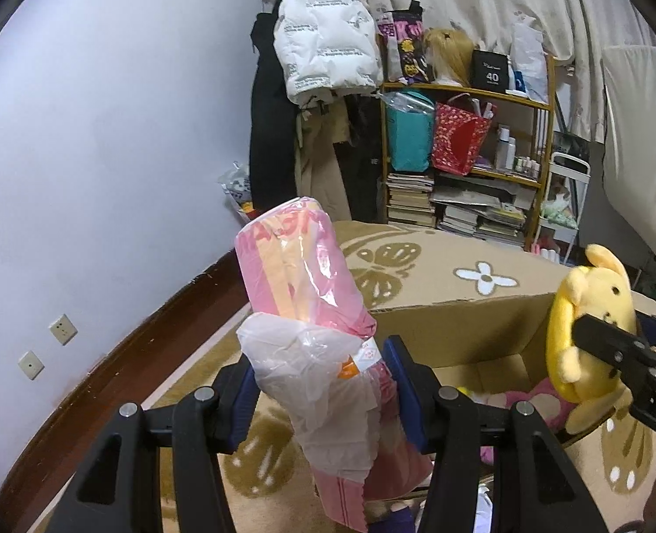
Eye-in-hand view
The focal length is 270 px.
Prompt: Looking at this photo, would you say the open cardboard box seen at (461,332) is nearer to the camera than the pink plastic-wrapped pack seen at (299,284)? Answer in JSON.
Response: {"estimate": false}

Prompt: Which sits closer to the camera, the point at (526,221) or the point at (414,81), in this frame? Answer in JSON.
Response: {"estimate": "point at (414,81)"}

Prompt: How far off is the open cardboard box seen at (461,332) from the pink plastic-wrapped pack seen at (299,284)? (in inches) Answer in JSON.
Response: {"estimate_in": 7.9}

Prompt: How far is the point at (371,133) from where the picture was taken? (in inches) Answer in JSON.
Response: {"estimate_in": 43.1}

